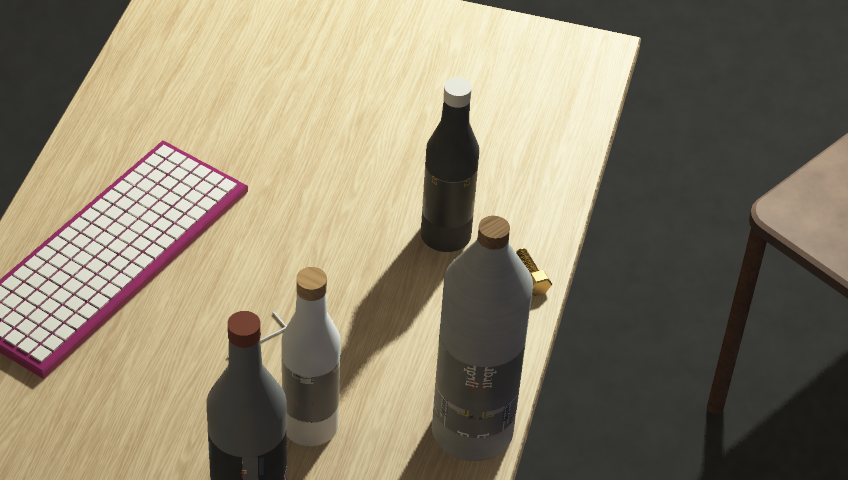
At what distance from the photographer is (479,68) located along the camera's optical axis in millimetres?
2446

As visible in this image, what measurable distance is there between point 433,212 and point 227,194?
0.253 meters

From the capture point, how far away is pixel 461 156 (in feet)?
6.944

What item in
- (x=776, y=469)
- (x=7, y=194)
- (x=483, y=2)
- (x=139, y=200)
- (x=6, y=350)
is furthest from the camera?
(x=483, y=2)

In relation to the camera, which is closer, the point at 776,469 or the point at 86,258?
the point at 86,258

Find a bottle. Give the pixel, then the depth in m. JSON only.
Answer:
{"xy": [311, 364], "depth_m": 1.920}

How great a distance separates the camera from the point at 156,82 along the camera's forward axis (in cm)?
239.8

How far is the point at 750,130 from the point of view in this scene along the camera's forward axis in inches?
143.54

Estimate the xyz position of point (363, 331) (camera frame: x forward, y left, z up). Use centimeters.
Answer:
(213.1, 6.8, -10.2)

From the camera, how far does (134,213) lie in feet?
7.270

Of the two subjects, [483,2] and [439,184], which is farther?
[483,2]

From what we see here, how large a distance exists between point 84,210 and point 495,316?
1.984 feet

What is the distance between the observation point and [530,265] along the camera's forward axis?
2187mm

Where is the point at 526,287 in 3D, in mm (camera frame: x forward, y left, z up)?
(1860, -100, -46)

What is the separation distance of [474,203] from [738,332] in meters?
0.945

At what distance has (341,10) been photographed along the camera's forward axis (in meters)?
2.512

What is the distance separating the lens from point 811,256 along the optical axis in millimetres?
2785

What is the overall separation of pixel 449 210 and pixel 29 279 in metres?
0.478
